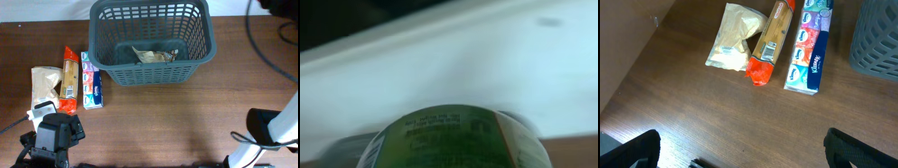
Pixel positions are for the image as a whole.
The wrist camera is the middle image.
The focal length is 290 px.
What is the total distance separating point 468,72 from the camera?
1.935 feet

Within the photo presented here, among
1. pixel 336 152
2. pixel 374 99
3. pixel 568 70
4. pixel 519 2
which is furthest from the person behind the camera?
pixel 374 99

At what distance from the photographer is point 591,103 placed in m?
0.578

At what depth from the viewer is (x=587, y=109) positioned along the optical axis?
0.591 meters

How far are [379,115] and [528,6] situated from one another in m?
0.496

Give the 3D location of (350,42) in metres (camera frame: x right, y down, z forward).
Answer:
(-0.210, -0.091, 0.638)

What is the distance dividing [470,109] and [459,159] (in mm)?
20

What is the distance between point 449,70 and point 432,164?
532 millimetres

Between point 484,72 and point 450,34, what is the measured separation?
10.7 centimetres

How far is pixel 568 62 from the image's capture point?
514 mm

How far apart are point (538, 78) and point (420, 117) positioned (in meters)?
0.506

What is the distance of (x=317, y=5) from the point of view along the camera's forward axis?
2.202ft

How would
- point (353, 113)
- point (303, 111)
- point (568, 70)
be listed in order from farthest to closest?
1. point (303, 111)
2. point (353, 113)
3. point (568, 70)

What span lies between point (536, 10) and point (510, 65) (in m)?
0.127

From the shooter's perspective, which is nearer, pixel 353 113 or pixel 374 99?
pixel 374 99

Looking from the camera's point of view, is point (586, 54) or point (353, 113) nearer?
point (586, 54)

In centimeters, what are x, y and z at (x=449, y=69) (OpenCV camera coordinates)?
(0.2, -3.0, 59.5)

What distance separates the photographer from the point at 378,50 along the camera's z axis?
609mm

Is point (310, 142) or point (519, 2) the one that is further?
point (310, 142)

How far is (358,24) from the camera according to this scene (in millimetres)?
673

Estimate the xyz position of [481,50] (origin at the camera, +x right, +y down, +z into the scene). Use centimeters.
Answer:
(6.2, -6.1, 54.1)

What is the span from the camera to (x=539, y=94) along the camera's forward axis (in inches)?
23.29

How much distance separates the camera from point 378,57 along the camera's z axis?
0.618 meters
